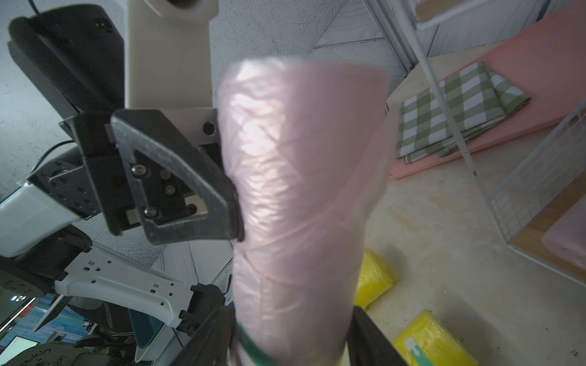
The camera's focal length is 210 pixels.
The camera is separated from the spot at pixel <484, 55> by 0.367 m.
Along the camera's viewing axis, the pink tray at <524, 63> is 0.312 m out.
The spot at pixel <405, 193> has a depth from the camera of 0.347 m.
